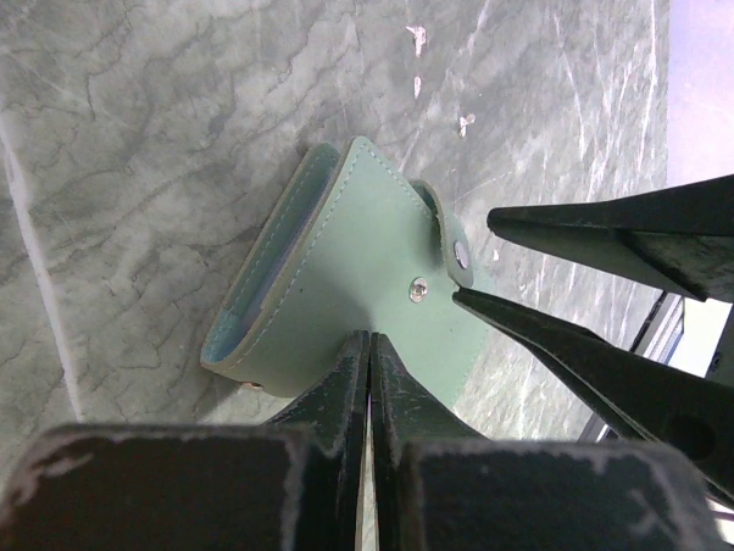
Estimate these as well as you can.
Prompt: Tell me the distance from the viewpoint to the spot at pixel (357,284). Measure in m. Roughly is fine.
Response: Approximately 0.14 meters.

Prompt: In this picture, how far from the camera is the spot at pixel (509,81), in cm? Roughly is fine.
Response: Approximately 21 centimeters.

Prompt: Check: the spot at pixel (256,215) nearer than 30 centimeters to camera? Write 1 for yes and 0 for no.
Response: 1

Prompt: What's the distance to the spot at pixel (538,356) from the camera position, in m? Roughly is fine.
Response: Approximately 0.15 meters.

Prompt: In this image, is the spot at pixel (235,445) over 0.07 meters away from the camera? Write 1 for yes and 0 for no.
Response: 0

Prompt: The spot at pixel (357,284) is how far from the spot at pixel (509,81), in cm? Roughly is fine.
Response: Approximately 13 centimeters.

